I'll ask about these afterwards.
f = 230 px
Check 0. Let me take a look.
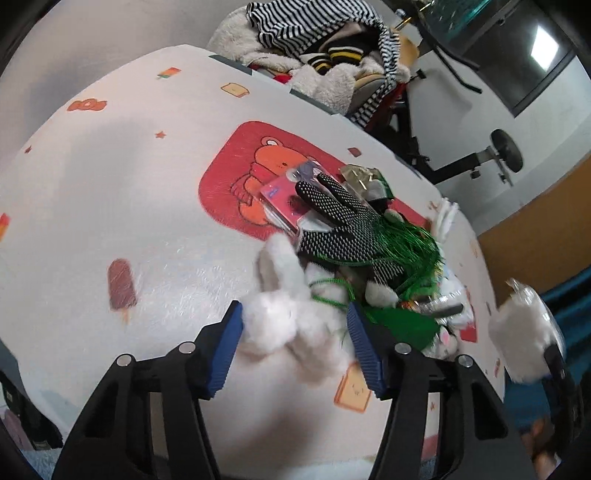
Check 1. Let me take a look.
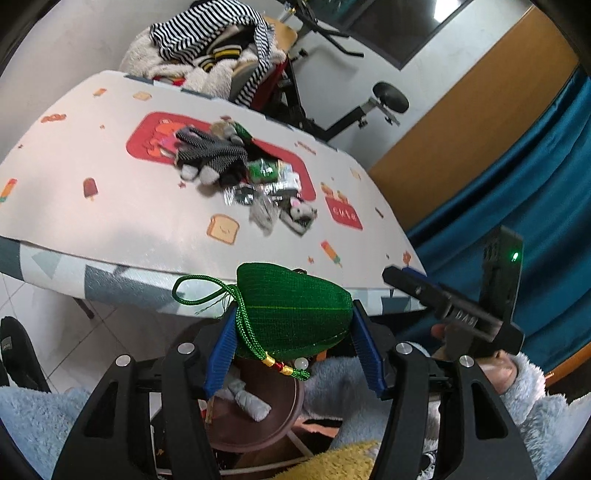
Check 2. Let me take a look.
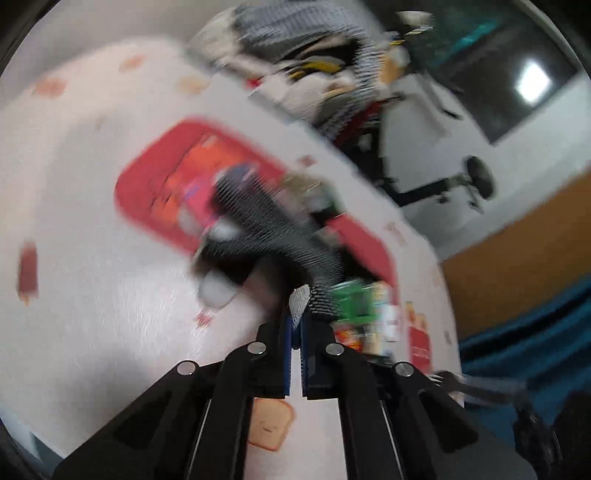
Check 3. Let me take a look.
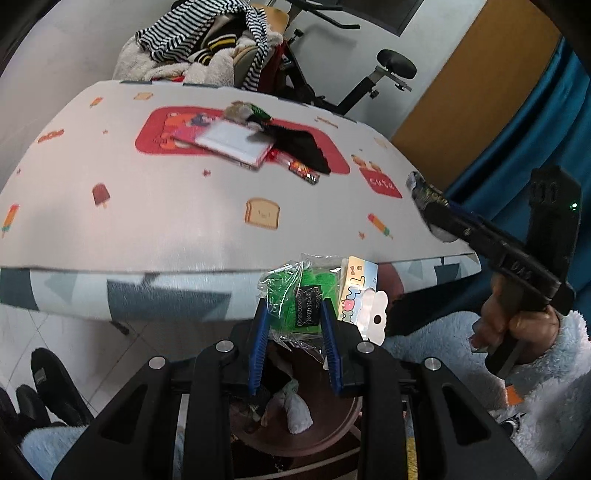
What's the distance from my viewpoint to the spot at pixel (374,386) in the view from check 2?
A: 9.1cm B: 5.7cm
B
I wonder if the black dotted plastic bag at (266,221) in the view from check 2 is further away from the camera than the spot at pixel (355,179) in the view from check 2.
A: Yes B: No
B
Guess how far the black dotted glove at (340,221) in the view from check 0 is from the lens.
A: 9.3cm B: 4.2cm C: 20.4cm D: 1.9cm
C
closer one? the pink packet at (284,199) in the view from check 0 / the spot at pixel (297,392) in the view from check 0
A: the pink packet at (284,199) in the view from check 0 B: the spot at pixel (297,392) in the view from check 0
B
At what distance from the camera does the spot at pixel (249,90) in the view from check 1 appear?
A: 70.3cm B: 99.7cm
A
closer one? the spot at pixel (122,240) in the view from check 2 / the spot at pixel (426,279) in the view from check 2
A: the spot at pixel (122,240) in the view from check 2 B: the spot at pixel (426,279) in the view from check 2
A
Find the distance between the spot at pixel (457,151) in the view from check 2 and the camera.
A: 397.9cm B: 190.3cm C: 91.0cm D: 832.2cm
C
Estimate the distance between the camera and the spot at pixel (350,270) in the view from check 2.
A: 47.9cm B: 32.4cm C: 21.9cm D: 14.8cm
C
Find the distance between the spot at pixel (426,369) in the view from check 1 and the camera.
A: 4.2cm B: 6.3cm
B
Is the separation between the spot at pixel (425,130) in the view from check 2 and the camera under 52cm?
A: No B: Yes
A
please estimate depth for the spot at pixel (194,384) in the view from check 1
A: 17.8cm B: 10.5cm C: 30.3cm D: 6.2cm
D
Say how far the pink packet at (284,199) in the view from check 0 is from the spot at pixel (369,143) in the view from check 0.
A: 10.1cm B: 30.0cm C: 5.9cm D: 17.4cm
B
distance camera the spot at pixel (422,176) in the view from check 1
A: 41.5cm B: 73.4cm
B
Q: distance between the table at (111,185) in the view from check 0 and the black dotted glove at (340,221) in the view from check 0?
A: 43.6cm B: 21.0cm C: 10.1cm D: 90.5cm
B
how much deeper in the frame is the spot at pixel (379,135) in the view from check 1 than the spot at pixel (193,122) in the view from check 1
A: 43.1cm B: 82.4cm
B
